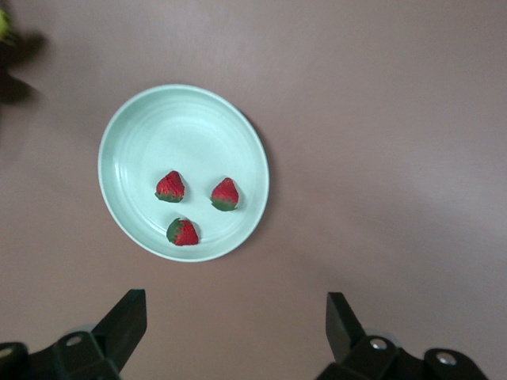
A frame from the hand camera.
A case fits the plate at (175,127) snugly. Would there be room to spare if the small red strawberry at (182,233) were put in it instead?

yes

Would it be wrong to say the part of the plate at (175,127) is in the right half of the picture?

yes

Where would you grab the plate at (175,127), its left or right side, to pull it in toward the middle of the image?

right

